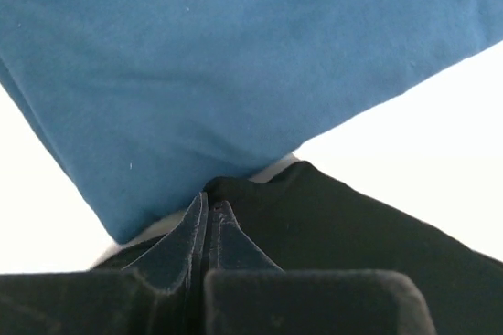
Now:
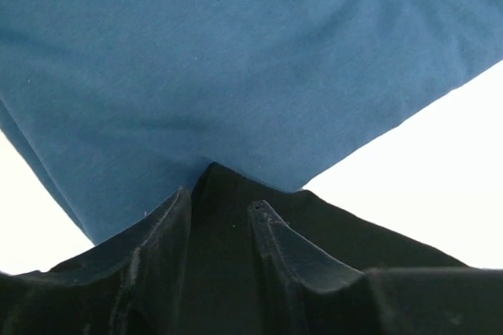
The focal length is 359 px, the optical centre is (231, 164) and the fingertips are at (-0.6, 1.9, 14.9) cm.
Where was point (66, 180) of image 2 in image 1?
[55, 128]
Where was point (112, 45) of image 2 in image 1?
out of view
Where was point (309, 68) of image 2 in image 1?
[308, 25]
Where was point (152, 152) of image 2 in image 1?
[140, 104]
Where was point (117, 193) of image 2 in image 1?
[105, 144]
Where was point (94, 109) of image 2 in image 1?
[83, 58]
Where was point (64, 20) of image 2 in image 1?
out of view
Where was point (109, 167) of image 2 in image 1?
[97, 117]
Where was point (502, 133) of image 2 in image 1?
out of view
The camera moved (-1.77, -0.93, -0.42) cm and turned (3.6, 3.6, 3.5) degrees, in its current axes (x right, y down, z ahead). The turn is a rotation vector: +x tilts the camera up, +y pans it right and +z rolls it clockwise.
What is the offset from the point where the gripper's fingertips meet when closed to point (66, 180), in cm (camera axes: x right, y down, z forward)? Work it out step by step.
In image 1: (55, 128)
Lens distortion: small
Corrected for the turn = (55, 128) rotated by (-3.6, -3.6, -3.5) degrees = (26, 162)
Shift in x = 26 − 66 = -40 px
Pixels from centre = 26 − 231 = -205 px
Depth = (focal length × move right − pixels from centre × move ahead) ÷ shift = (359 × (-1.77) − (-205) × (-0.42)) ÷ (-40) = (-635.43 − 86.1) ÷ (-40) = -721.53 ÷ (-40) = 18.0 cm
Right of the camera = (x − centre x) × depth ÷ focal length = (66 − 231) × 18.0 ÷ 359 = -8.3 cm
Down from the camera = (y − centre y) × depth ÷ focal length = (180 − 164) × 18.0 ÷ 359 = 0.8 cm
From the fingertips = (right, down, depth) − fingertips = (-8.3, 0.8, 18.0) − (-0.6, 1.9, 14.9) = (-7.7, -1.1, 3.1) cm
Would the fingertips close on that exact spot? no
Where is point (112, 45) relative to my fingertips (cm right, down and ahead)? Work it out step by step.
In image 1: out of view, so can't triangulate
Depth ≈ 16.6 cm
Right of the camera = (x − centre x) × depth ÷ focal length = (112 − 231) × 16.6 ÷ 359 = -5.5 cm
Down from the camera = (y − centre y) × depth ÷ focal length = (45 − 164) × 16.6 ÷ 359 = -5.5 cm
From the fingertips = (right, down, depth) − fingertips = (-5.5, -5.5, 16.6) − (-0.6, 1.9, 14.9) = (-4.9, -7.4, 1.7) cm
Would the fingertips close on that exact spot? no
